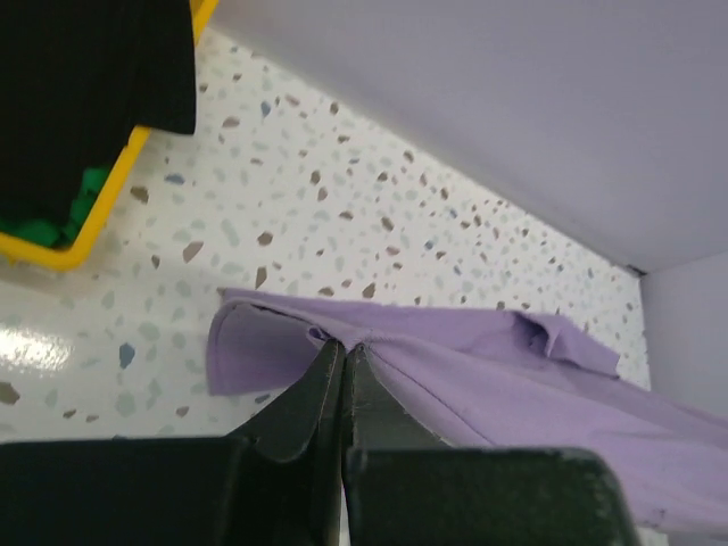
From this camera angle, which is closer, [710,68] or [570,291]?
[710,68]

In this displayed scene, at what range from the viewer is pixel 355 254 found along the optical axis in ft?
1.805

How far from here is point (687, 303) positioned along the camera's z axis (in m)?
0.868

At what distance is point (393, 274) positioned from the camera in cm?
57.2

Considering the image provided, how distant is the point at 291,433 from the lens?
0.245ft

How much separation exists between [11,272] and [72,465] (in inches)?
16.85

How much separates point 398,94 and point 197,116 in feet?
0.904

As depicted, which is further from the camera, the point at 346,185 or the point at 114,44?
the point at 346,185

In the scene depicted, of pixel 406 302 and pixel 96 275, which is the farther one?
pixel 406 302

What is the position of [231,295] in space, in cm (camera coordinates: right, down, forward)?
(-14.3, 1.9, 45.1)

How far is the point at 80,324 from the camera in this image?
375mm

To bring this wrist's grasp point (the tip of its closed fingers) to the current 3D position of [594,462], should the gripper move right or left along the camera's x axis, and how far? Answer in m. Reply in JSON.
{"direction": "right", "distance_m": 0.025}

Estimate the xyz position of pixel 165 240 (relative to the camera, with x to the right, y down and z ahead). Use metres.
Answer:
(-0.202, -0.035, 0.434)

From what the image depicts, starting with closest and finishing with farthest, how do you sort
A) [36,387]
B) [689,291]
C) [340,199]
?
[36,387], [340,199], [689,291]

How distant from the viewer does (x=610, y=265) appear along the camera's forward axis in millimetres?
869

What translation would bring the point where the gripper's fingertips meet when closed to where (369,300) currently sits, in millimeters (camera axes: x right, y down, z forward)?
(5, 5, 393)

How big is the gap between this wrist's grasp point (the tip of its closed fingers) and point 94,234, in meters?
0.296

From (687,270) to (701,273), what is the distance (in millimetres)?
26

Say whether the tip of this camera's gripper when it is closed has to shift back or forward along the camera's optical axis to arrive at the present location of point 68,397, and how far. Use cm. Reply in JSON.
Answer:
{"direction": "forward", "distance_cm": 20.8}

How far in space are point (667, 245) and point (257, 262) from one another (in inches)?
30.94

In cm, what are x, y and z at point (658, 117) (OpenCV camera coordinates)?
(38.6, -21.4, 59.0)

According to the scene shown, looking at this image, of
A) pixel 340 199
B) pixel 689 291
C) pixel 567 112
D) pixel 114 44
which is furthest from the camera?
pixel 689 291

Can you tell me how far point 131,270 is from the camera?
40.9 centimetres

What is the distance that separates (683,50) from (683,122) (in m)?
0.118

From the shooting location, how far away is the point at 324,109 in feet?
1.948

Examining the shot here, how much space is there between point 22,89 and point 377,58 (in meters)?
0.390

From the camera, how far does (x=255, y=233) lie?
0.487m
